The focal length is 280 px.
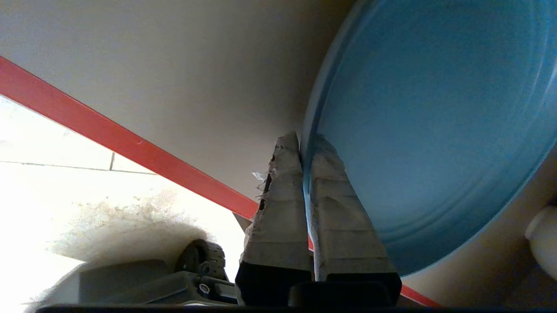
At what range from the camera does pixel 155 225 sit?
0.659 m

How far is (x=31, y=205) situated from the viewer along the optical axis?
1.712 ft

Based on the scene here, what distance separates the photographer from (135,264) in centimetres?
62.6

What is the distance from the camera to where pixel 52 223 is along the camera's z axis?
551 mm

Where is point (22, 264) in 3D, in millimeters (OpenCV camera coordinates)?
(-508, 206, 557)

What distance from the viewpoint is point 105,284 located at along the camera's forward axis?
1.755ft

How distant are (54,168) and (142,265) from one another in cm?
27.1

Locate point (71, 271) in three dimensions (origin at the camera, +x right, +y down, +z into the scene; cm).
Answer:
(-45.0, 24.1, 60.9)

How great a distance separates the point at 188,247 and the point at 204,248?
0.064 metres

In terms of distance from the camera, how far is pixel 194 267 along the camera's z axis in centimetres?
61.8

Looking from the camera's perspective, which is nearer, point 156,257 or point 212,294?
point 212,294

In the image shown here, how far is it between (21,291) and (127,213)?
251 mm

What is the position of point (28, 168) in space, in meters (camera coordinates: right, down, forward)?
(-0.441, 0.014, 0.494)

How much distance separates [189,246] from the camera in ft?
2.312

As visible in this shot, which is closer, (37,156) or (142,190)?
(37,156)

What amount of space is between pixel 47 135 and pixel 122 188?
0.161m

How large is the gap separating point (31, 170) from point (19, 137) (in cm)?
6.4

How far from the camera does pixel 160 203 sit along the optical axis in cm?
64.3

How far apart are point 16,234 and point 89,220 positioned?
0.380ft

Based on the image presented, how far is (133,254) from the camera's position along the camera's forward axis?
2.171 feet
